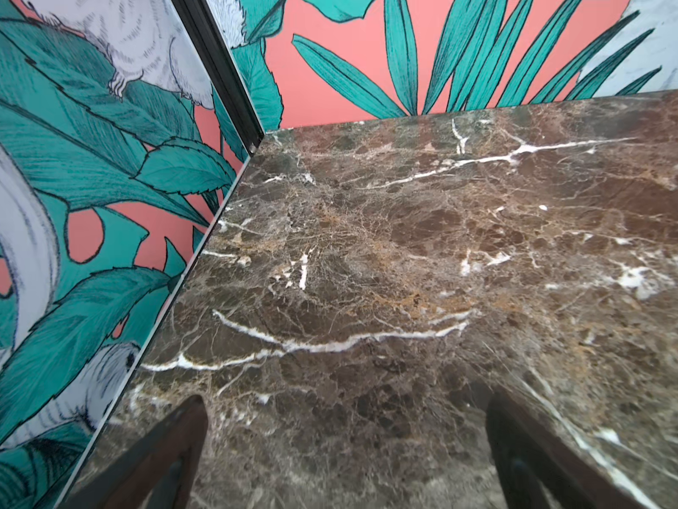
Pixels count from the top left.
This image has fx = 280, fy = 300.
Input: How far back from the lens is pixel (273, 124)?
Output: Roughly 49.3 cm.
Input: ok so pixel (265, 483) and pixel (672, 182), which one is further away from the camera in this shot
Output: Pixel (672, 182).
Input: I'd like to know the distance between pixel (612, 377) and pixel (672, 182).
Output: Roughly 19.6 cm.
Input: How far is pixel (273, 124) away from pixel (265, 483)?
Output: Roughly 46.7 cm.
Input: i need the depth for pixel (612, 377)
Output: Roughly 18.1 cm.
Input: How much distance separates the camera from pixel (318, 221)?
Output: Roughly 31.9 cm.
